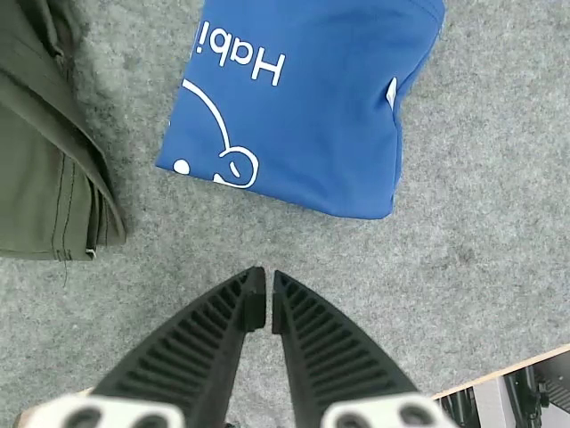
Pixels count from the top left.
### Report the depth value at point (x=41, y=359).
Its depth is about 25.6 centimetres.

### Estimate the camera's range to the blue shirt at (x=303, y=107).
Its depth is about 25.4 centimetres.

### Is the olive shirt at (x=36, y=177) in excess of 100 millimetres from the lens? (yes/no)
yes

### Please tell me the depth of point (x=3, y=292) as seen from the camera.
24.9 centimetres or so.

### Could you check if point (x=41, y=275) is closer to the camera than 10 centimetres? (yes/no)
no

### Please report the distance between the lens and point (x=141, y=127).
Approximately 25.5 centimetres.

